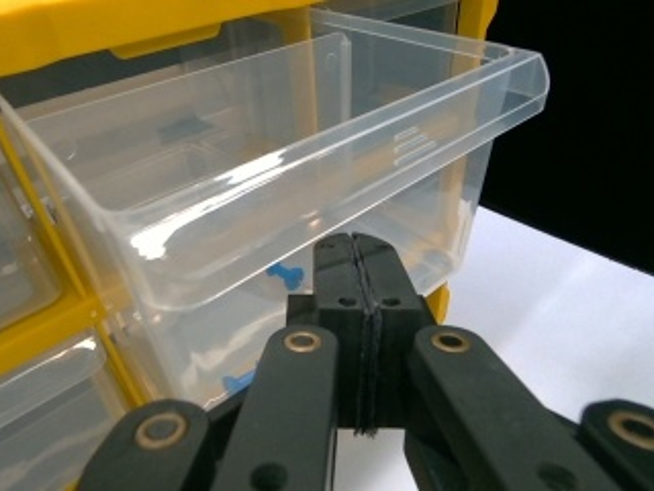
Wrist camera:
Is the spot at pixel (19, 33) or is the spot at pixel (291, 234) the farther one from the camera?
The spot at pixel (19, 33)

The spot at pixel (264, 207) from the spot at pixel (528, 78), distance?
83 millimetres

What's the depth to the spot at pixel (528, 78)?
117 millimetres

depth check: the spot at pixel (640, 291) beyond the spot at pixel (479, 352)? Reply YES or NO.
YES

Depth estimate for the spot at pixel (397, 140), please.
92 millimetres

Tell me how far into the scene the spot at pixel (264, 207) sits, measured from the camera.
75 millimetres

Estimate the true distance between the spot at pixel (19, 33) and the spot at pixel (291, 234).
98 millimetres

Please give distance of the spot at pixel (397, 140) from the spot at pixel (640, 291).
466 millimetres

